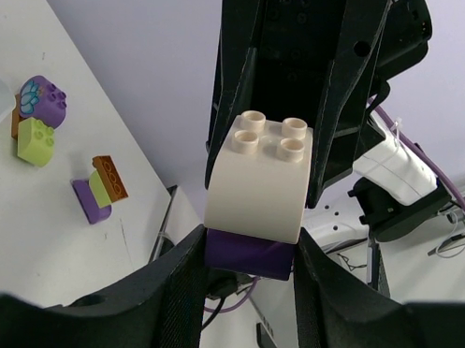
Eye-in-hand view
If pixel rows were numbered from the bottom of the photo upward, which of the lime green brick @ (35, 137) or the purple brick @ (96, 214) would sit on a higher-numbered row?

the lime green brick

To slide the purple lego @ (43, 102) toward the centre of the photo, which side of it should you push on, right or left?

left

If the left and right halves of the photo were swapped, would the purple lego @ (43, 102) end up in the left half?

no

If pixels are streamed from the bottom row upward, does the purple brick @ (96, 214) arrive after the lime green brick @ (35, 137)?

no

